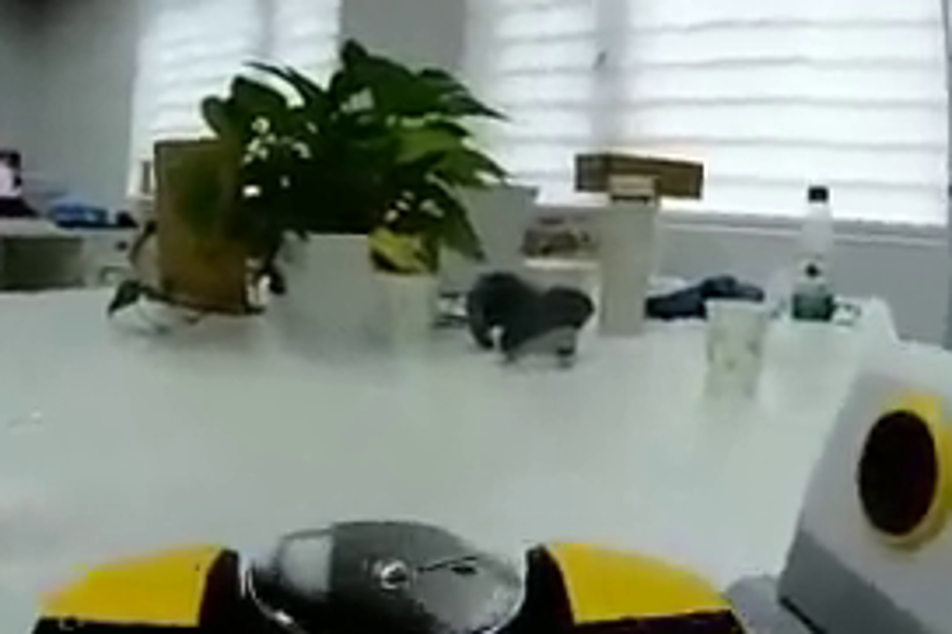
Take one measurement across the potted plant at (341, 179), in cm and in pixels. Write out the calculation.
Physical size ≈ 34.0 cm
Edges: (246, 254), (464, 84)
Size in the image = √((464 - 246)² + (254 - 84)²) = 276 px
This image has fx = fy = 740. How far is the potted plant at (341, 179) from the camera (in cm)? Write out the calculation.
Depth = focal length × physical size / size in the image = 740 × 34.0 / 276 = 91.2 cm
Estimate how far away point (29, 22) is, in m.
4.89
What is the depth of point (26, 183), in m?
3.19
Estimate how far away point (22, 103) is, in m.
4.85
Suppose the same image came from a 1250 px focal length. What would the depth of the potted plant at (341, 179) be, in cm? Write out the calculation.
Depth = focal length × physical size / size in the image = 1250 × 34.0 / 276 = 154.0 cm
